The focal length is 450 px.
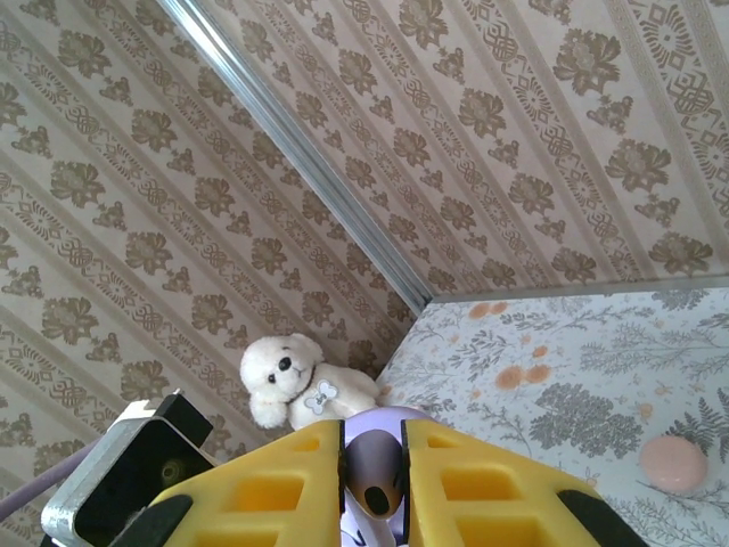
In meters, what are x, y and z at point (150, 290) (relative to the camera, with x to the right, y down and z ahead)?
(-0.332, 0.026, 0.677)

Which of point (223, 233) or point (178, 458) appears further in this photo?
point (223, 233)

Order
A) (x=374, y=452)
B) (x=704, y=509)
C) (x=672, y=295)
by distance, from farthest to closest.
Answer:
(x=672, y=295), (x=704, y=509), (x=374, y=452)

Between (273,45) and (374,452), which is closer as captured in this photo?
(374,452)

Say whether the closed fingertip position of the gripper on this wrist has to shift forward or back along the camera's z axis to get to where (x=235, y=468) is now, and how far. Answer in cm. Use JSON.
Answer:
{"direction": "back", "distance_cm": 2.2}

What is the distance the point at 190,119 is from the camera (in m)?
0.734

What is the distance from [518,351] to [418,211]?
0.298 m

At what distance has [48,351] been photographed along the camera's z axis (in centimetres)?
59.7

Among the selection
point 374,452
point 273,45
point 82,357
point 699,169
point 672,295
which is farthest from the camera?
point 273,45

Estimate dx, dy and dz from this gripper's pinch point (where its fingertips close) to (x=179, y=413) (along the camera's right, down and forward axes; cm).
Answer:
(-7.6, 2.0, 8.3)

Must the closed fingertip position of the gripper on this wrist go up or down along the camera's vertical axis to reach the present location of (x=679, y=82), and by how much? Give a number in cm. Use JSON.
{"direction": "up", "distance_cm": 22.0}

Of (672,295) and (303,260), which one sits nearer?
(672,295)

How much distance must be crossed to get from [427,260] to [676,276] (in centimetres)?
41.9

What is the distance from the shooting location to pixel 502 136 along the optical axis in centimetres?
58.2

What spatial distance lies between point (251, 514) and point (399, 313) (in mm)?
894

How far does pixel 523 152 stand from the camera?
22.87 inches

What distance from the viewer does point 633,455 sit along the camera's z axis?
1.399 ft

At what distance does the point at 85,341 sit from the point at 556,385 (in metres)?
0.638

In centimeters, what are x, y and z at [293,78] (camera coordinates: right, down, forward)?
(-12.3, -32.3, 73.3)

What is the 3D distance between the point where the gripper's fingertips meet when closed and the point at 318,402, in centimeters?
62.4

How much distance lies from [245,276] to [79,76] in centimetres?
38.3

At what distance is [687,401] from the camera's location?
0.432 metres

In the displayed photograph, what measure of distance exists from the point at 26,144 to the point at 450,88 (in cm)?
58.0

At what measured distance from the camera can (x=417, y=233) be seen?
835 millimetres

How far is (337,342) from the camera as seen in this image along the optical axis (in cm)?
85.6

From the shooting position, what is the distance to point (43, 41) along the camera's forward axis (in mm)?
626

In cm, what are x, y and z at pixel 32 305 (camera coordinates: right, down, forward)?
(-45.1, 4.4, 59.2)
